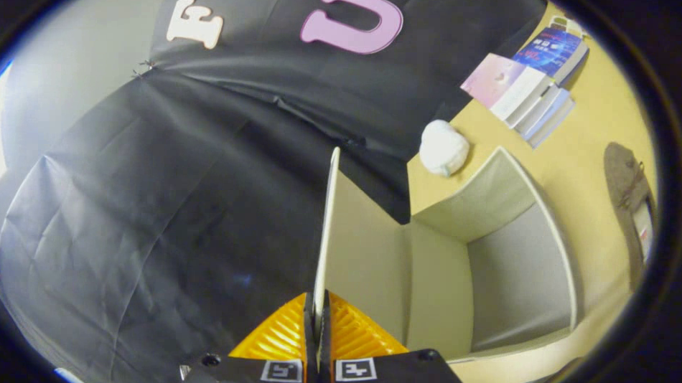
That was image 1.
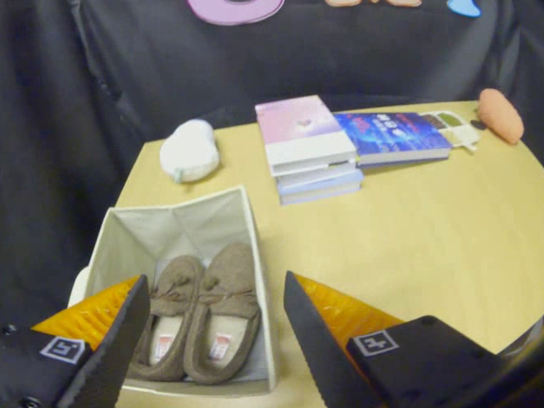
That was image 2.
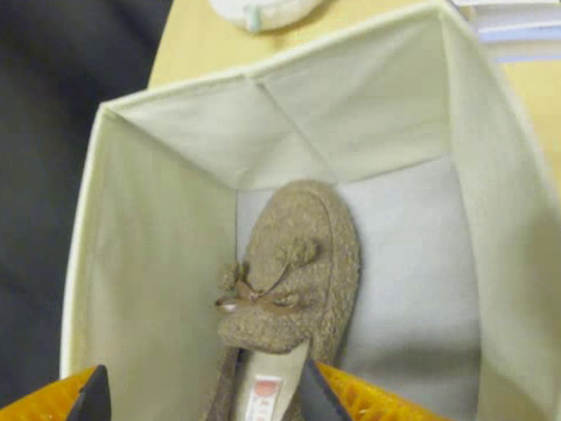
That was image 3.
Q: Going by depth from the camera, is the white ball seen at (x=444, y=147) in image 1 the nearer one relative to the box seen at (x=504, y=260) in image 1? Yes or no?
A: no
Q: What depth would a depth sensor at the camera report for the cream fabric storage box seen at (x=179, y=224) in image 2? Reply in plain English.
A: Roughly 34.5cm from the viewpoint.
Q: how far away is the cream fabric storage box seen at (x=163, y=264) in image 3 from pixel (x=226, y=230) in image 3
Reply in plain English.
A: It comes to 8.8cm.
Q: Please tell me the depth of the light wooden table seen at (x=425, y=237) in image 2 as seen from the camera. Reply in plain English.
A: It's about 41.6cm away.
